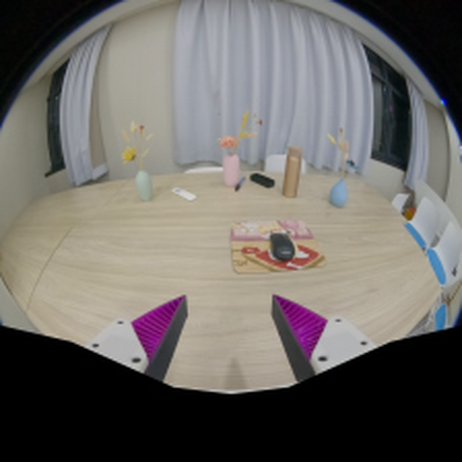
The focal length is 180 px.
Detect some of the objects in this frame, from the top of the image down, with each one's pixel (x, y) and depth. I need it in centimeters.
artificial flower: [227, 143]; 65.2 cm
artificial flower: [130, 153]; 56.7 cm
brown cylindrical bottle: [293, 157]; 62.5 cm
pink vase: [232, 161]; 71.8 cm
white chair: [273, 163]; 125.7 cm
light green vase: [143, 182]; 63.7 cm
blue vase: [339, 194]; 64.5 cm
black computer mouse: [281, 246]; 45.2 cm
colorful mouse pad: [250, 252]; 47.5 cm

